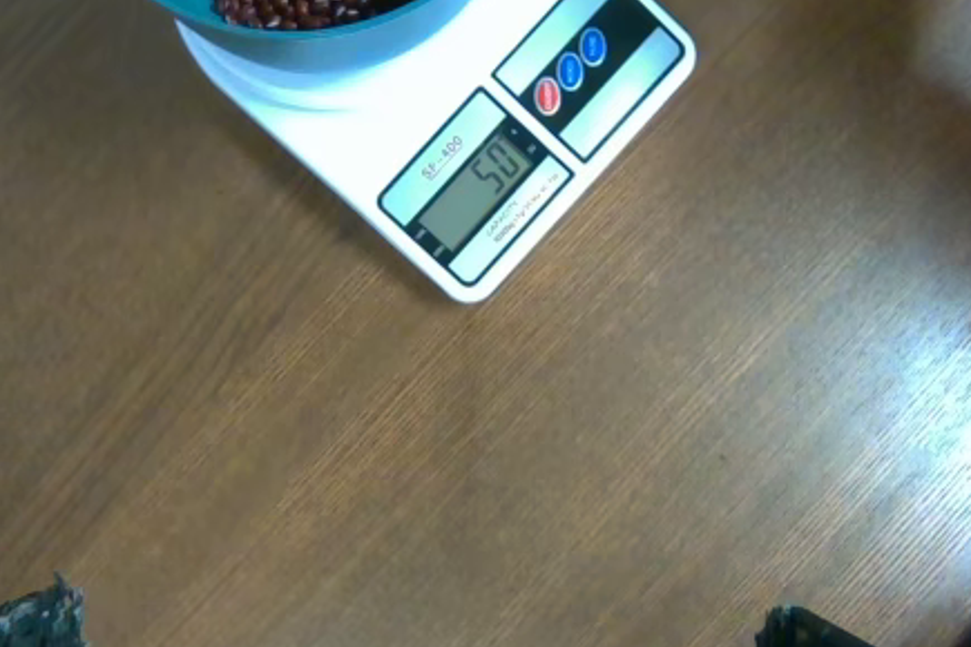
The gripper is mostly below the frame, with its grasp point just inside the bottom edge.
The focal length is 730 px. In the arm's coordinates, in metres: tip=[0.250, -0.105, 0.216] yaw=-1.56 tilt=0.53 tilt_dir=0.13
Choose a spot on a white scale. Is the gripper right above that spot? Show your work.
White scale: at (460, 137)
Going straight down, the gripper lands at: (461, 498)
Gap right in the image ≈ -0.001 m
Gap up in the image ≈ 0.154 m
Image right, in the arm's axes = (cos(yaw), sin(yaw)) = (cos(-1.56), sin(-1.56)) = (0.011, -1.000)
Image up, in the arm's axes = (-sin(yaw), cos(yaw)) = (1.000, 0.011)
Move = gap right × image right + gap up × image up = -0.001 × (0.011, -1.000) + 0.154 × (1.000, 0.011) = (0.154, 0.003) m
Target = tip + move = (0.250, -0.105) + (0.154, 0.003) = (0.404, -0.102) m
Length of the move = √(0.154² + 0.003²) = 0.154 m
Lined up (within 0.02 m)? 0.154 ≥ 0.02, so no
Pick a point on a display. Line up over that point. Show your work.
Display: at (501, 166)
Going straight down, the gripper lands at: (461, 498)
Gap right in the image ≈ 0.016 m
Gap up in the image ≈ 0.143 m
Image right, in the arm's axes = (cos(yaw), sin(yaw)) = (cos(-1.56), sin(-1.56)) = (0.011, -1.000)
Image up, in the arm's axes = (-sin(yaw), cos(yaw)) = (1.000, 0.011)
Move = gap right × image right + gap up × image up = 0.016 × (0.011, -1.000) + 0.143 × (1.000, 0.011) = (0.143, -0.014) m
Target = tip + move = (0.250, -0.105) + (0.143, -0.014) = (0.393, -0.119) m
Length of the move = √(0.143² + (-0.014)²) = 0.144 m
Already lined up (within 0.02 m)? 0.144 ≥ 0.02, so no
